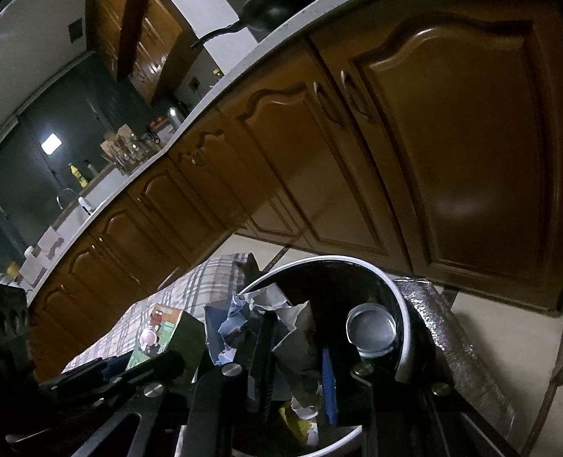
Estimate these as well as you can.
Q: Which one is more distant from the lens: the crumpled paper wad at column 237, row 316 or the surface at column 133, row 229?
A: surface at column 133, row 229
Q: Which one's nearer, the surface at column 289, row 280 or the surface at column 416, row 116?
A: surface at column 289, row 280
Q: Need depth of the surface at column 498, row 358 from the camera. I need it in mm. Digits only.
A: 366
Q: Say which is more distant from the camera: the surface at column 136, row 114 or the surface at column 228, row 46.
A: surface at column 136, row 114
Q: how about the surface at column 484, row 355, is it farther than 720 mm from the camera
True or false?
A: False
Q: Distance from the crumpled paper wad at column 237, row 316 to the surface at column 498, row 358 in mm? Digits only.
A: 605
